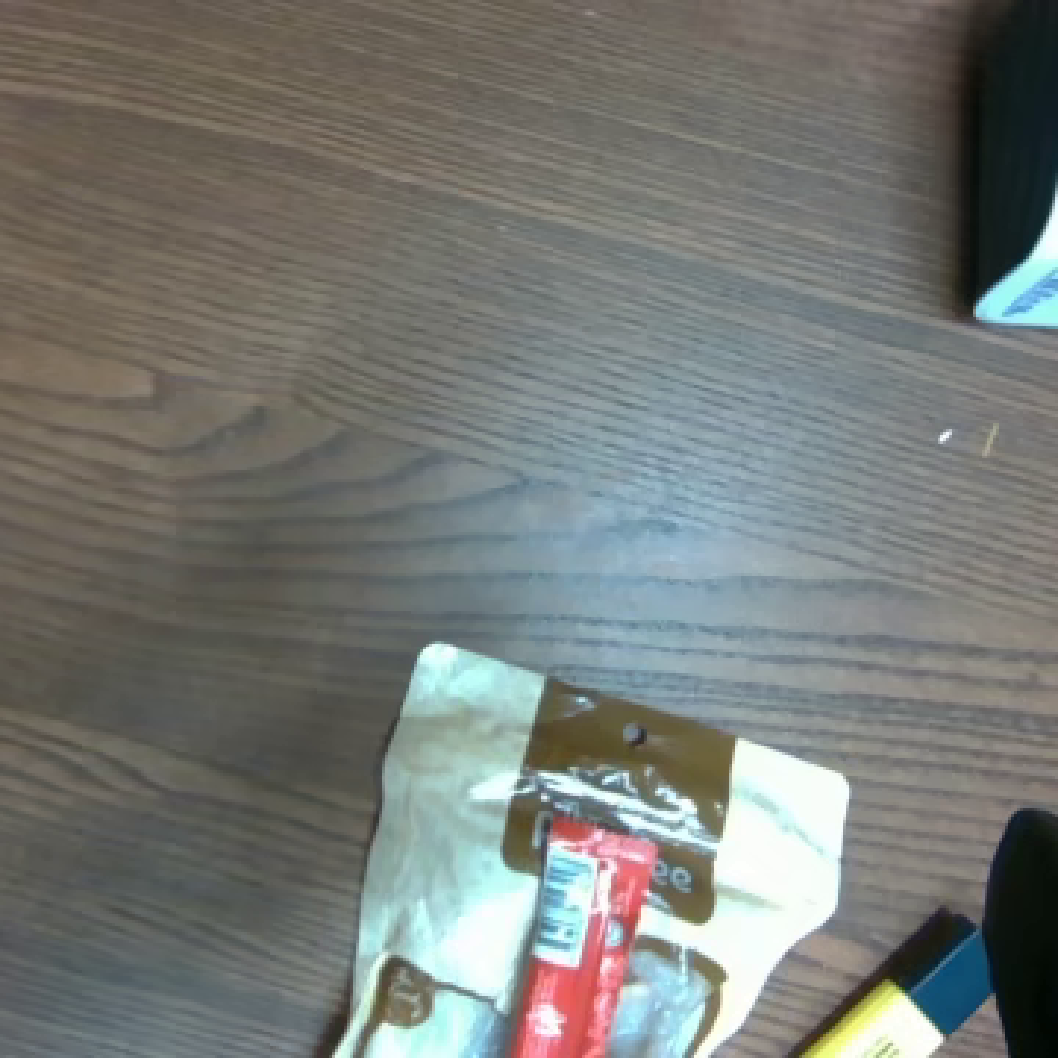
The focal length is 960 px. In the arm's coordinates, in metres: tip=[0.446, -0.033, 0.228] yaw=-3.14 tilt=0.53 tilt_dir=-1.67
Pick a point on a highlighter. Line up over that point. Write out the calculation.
Highlighter: pixel (918, 1003)
Where the gripper would land: (422, 678)
Error right in the picture: about 0.165 m
Error up in the picture: about -0.105 m
Picture right, in the arm's axes = (cos(yaw), sin(yaw)) = (cos(-3.14), sin(-3.14)) = (-1.000, -0.002)
Picture up, in the arm's axes = (-sin(yaw), cos(yaw)) = (0.002, -1.000)
Move = error right * picture right + error up * picture up = 0.165 * (-1.000, -0.002) + (-0.105) * (0.002, -1.000) = (-0.165, 0.105) m
New position = tip + move = (0.446, -0.033) + (-0.165, 0.105) = (0.281, 0.072) m
Length of the move = sqrt((-0.165)^2 + 0.105^2) = 0.196 m
Lined up already (within 0.02 m)? 0.196 >= 0.02, so no
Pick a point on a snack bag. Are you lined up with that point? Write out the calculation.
Snack bag: pixel (521, 750)
Where the gripper would land: (422, 678)
Error right in the picture: about 0.033 m
Error up in the picture: about -0.023 m
Picture right, in the arm's axes = (cos(yaw), sin(yaw)) = (cos(-3.14), sin(-3.14)) = (-1.000, -0.002)
Picture up, in the arm's axes = (-sin(yaw), cos(yaw)) = (0.002, -1.000)
Move = error right * picture right + error up * picture up = 0.033 * (-1.000, -0.002) + (-0.023) * (0.002, -1.000) = (-0.033, 0.023) m
New position = tip + move = (0.446, -0.033) + (-0.033, 0.023) = (0.413, -0.010) m
Length of the move = sqrt((-0.033)^2 + 0.023^2) = 0.040 m
Lined up (within 0.02 m)? 0.040 >= 0.02, so no
